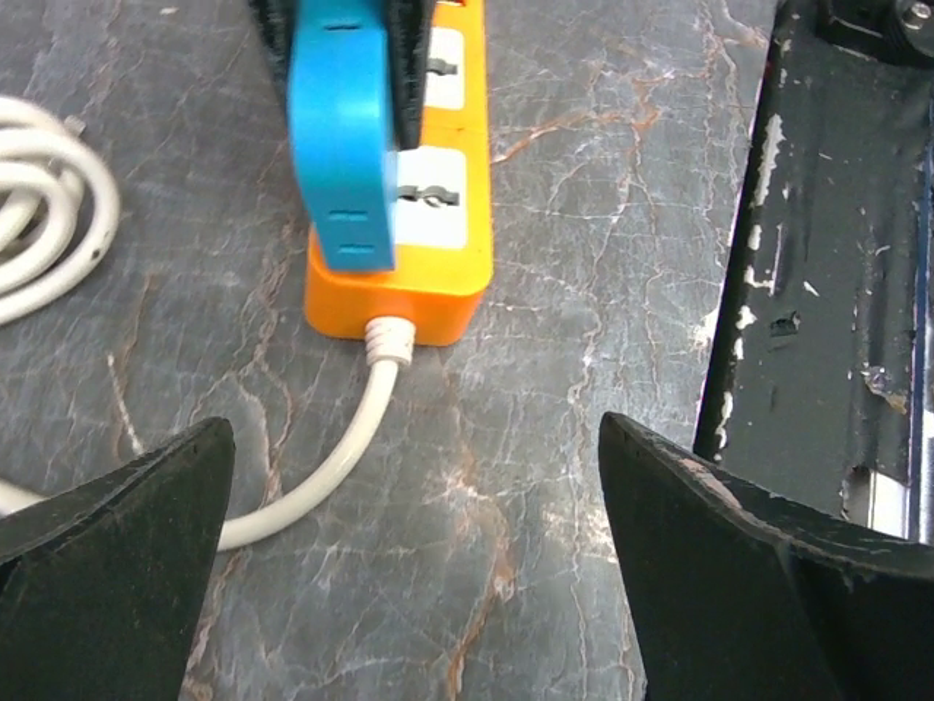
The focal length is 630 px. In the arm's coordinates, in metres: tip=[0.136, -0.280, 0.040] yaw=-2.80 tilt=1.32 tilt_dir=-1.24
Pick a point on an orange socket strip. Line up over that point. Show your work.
Orange socket strip: pixel (438, 279)
Spot straight below the gripper: (408, 466)
Gap right in the picture ≈ 0.006 m
Gap up in the picture ≈ 0.039 m
Picture right, in the arm's axes = (cos(yaw), sin(yaw)) = (cos(-2.80), sin(-2.80)) = (-0.942, -0.335)
Picture up, in the arm's axes = (-sin(yaw), cos(yaw)) = (0.335, -0.942)
Move = gap right * picture right + gap up * picture up = 0.006 * (-0.942, -0.335) + 0.039 * (0.335, -0.942) = (0.007, -0.039) m
Goal = tip + move = (0.136, -0.280) + (0.007, -0.039) = (0.143, -0.319) m
Distance to move = sqrt(0.007^2 + (-0.039)^2) = 0.040 m
Lined up to begin with (within 0.02 m)? 0.040 >= 0.02, so no
